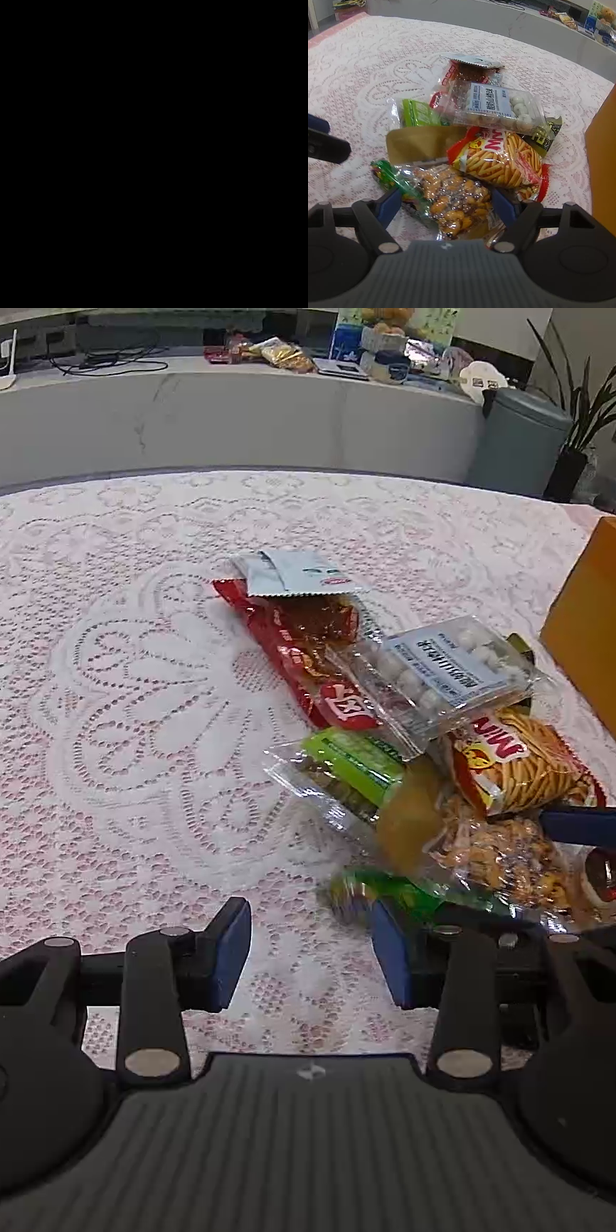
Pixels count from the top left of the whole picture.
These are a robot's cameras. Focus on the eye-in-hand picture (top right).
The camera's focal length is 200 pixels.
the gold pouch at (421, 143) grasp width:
3.1 cm
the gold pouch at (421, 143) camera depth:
16.6 cm
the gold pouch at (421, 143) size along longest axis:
6.7 cm
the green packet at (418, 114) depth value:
18.2 cm
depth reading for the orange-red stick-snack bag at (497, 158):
15.8 cm
